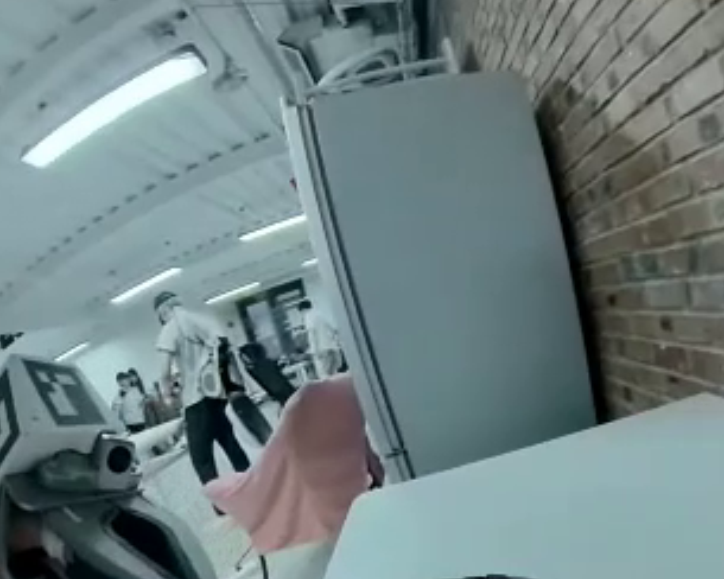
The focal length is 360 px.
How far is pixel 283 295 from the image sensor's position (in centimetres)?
476.6

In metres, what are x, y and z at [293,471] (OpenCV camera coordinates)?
(-0.265, 0.594, 1.155)

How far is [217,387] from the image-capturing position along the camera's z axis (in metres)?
2.57

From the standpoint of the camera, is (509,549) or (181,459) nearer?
(509,549)

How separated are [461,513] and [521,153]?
79.6 centimetres

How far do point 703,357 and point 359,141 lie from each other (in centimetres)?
82.3

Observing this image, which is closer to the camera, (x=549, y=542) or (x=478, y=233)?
(x=549, y=542)

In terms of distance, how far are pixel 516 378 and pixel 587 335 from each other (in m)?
0.29

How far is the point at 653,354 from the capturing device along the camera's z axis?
1.782ft

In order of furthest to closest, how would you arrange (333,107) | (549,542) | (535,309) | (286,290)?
(286,290)
(333,107)
(535,309)
(549,542)

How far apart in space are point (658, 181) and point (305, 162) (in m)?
0.71

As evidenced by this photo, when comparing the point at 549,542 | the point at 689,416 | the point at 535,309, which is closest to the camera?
the point at 549,542

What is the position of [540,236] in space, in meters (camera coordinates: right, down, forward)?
(0.399, -0.143, 0.785)

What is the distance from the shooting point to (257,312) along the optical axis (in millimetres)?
4696

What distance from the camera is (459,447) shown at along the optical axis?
0.76 metres

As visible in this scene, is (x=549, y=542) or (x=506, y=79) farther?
(x=506, y=79)

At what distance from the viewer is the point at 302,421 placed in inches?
44.20

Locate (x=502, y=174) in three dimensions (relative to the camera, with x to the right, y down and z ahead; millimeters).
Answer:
(305, -281, 811)

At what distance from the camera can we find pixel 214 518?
2.57 m

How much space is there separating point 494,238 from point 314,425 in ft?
2.63

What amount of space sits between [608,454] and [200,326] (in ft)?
8.97

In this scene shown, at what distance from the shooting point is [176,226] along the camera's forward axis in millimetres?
5222

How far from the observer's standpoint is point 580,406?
73.2 centimetres
